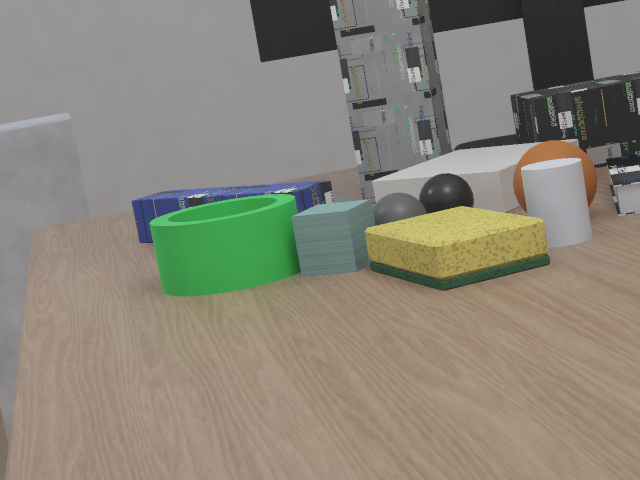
### What is the Euclidean distance between point x=41, y=1 and the cube @ x=333, y=237 (cm)? Number only.
315.0

### Guess how far the cylinder @ x=558, y=200 is from the lens. In cm, please. Number only.
96.0

### Which is more close to camera, the sponge @ x=457, y=247 or the ball @ x=445, y=193?
sponge

### What's the depth of the cube @ x=333, y=237 in this frame (cm)? Number only.
100.2

### Which is further into the scene, point x=41, y=1 or point x=177, y=322?
point x=41, y=1

### How far from the camera would you say point x=245, y=209 is (cm)? Number only.
108.6

### Depth of point x=436, y=101 from the viewer (cm)? Number only.
130.1

